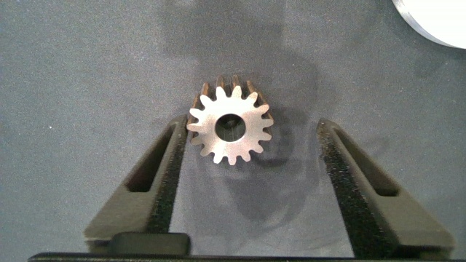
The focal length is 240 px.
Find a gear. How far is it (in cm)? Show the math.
Pixel: (230, 129)
Edges: (195, 99), (260, 140)
Size in pixels = √((260 - 195)² + (140 - 99)²) = 77 px
True size ≈ 3.8 cm
Distance from the camera = focal length · true size / size in pixels = 240 · 3.8 / 77 = 11.8 cm
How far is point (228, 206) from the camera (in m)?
0.169
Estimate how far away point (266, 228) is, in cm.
18.0
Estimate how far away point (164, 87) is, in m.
0.129
